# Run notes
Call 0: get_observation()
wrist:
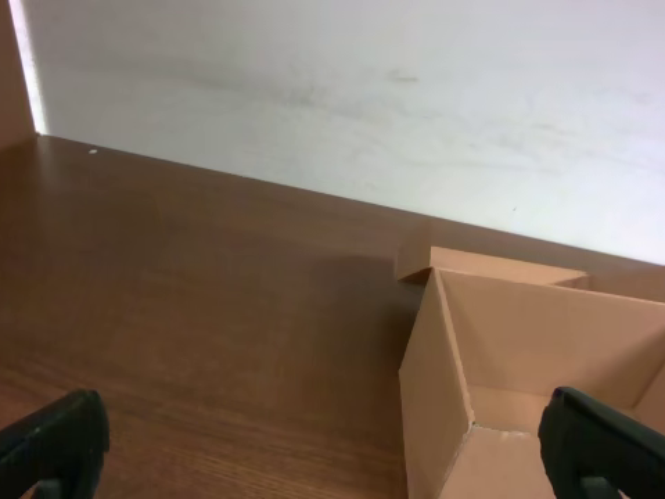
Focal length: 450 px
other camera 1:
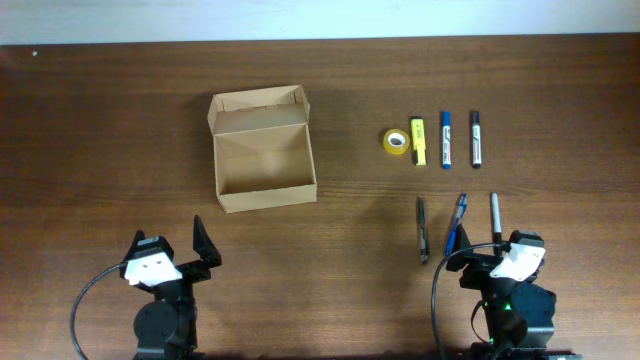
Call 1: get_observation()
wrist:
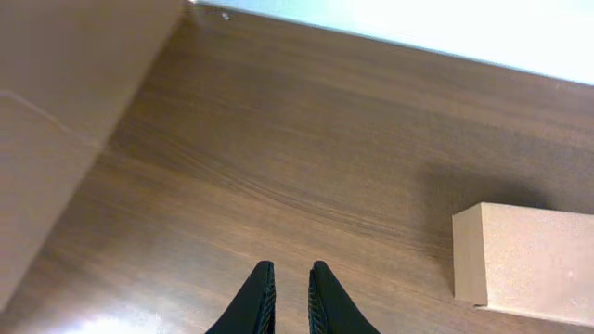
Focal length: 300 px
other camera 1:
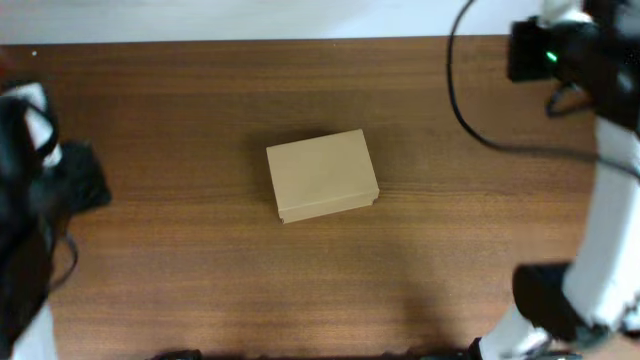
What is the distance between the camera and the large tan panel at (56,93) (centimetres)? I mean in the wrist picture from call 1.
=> 50.8 cm
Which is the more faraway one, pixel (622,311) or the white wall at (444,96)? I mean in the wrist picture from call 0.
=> the white wall at (444,96)
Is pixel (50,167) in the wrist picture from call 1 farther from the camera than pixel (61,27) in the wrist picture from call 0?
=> no
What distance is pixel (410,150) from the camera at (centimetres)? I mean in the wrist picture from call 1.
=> 56.6 cm
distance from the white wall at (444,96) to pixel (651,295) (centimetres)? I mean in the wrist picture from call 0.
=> 32.4 cm
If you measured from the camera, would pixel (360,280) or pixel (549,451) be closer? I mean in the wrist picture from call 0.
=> pixel (549,451)
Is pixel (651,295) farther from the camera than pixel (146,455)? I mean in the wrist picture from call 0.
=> yes
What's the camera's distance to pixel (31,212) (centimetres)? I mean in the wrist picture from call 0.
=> 48.5 cm
